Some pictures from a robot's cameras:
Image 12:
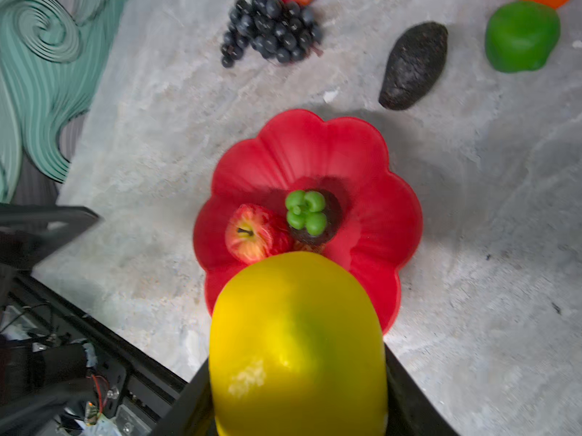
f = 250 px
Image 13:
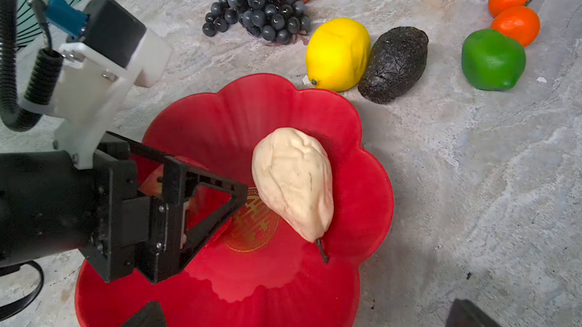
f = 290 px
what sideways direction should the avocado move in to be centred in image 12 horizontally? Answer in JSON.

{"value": "left"}

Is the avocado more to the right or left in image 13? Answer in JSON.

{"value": "right"}

